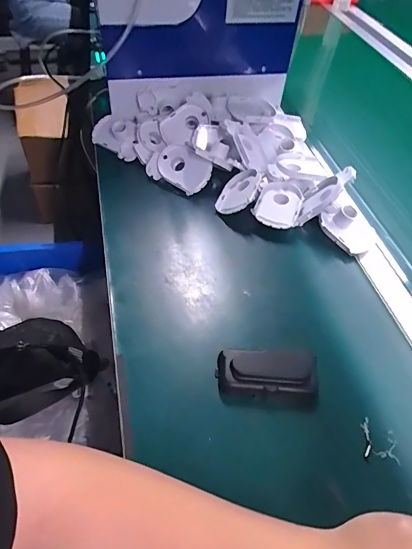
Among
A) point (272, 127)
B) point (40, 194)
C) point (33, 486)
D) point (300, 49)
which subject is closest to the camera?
point (33, 486)

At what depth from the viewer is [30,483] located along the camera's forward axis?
0.250 m

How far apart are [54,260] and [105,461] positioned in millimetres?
522

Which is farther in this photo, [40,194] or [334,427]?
[40,194]

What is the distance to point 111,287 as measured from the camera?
0.503 metres

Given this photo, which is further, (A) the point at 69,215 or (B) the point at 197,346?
(A) the point at 69,215

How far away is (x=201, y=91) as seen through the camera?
65.1cm

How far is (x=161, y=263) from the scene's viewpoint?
52.6 cm

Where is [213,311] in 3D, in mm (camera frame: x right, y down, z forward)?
(9, 47, 488)

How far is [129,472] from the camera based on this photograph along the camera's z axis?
11.28 inches

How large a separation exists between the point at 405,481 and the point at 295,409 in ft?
0.384

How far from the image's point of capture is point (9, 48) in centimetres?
182.5

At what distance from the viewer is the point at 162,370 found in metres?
0.434

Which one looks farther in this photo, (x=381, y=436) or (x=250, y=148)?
(x=250, y=148)

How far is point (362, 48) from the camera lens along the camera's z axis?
119.1cm

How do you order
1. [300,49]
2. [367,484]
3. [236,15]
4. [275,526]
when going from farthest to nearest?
[300,49] > [236,15] > [367,484] > [275,526]

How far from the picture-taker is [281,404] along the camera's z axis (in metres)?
0.407

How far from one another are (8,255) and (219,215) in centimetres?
40.3

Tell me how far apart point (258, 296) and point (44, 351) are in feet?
1.042

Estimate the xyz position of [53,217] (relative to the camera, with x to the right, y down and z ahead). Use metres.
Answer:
(-0.586, -0.220, 1.505)

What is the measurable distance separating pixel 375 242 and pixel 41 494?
20.14 inches

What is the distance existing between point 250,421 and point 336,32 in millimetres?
1236

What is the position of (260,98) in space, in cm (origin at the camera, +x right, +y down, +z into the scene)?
(9.9, -31.8, 70.9)
